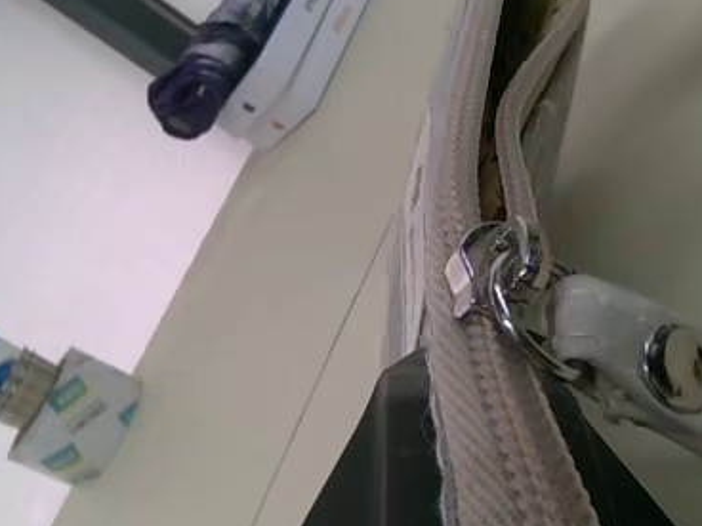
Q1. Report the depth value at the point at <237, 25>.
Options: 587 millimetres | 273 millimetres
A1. 587 millimetres

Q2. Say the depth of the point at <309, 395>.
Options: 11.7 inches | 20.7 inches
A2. 11.7 inches

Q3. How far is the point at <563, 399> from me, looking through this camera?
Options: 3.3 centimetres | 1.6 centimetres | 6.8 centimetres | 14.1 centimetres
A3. 6.8 centimetres

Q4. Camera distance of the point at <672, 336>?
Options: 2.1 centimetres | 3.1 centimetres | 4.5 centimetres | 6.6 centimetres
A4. 6.6 centimetres

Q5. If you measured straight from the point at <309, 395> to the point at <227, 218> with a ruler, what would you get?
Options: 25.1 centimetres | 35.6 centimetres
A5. 35.6 centimetres

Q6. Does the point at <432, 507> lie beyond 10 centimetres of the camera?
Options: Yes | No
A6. No

